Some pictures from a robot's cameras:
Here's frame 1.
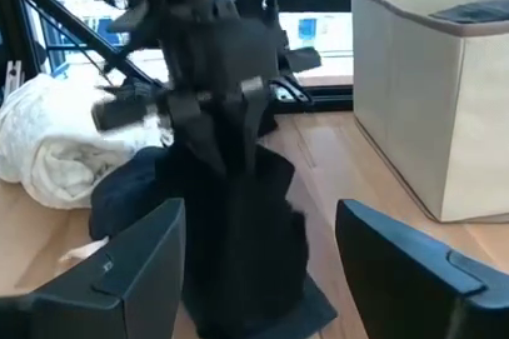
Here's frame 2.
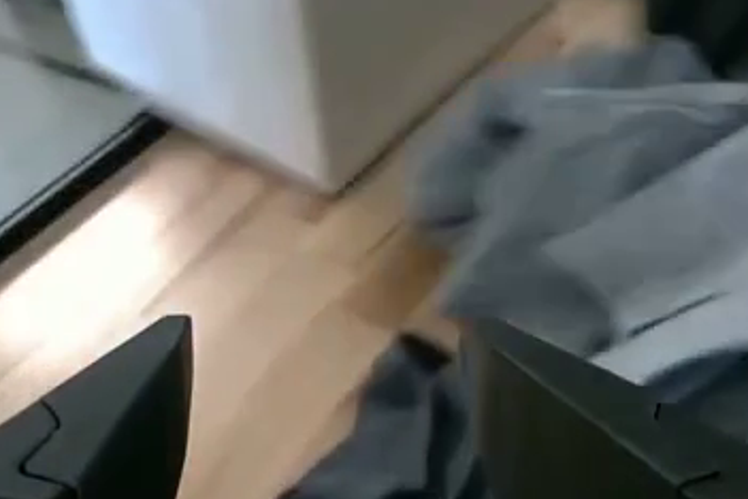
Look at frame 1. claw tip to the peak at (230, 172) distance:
20.6 cm
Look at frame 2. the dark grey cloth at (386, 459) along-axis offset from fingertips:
14.5 cm
